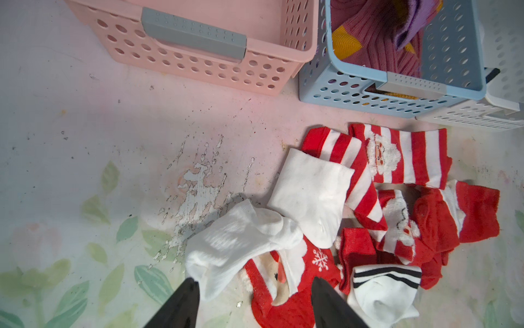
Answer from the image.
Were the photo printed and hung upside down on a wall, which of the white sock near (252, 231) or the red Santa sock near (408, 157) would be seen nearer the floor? the red Santa sock
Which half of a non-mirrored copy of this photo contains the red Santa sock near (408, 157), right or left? right
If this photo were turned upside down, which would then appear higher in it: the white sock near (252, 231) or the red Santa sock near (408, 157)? the white sock
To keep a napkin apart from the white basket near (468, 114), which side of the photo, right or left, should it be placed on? left
